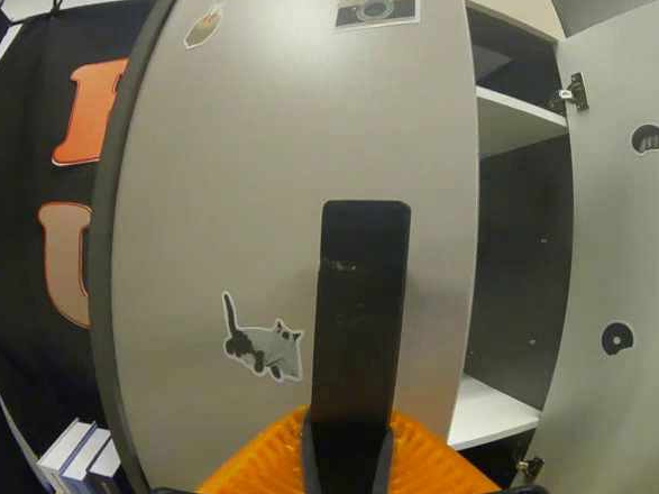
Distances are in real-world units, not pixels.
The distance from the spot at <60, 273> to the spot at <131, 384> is 233 millimetres.
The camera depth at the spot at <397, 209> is 108 millimetres.
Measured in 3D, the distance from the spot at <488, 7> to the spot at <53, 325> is 462 millimetres.
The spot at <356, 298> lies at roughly 110 millimetres from the camera.
